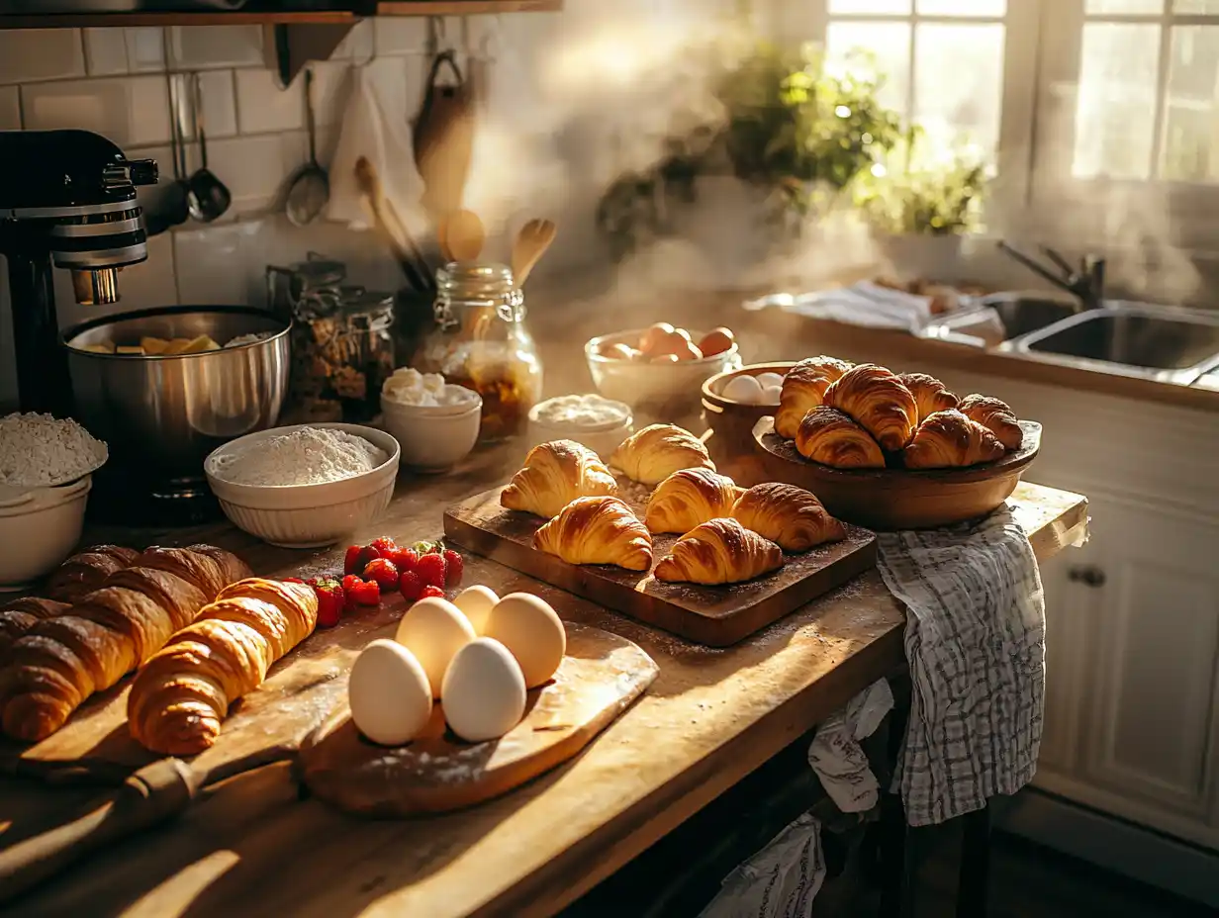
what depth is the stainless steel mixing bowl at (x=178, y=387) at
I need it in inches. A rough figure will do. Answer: Approx. 77 in.
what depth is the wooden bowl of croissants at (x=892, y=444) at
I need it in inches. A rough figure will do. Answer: Approx. 76 in.
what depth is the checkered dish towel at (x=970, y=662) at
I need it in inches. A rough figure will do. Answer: Approx. 72 in.
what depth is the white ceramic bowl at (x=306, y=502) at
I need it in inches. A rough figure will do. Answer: Approx. 74 in.
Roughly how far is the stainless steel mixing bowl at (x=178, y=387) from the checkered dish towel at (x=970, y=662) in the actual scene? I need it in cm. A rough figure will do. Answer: Approx. 80 cm.
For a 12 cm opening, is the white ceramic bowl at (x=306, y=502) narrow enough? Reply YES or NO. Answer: NO.
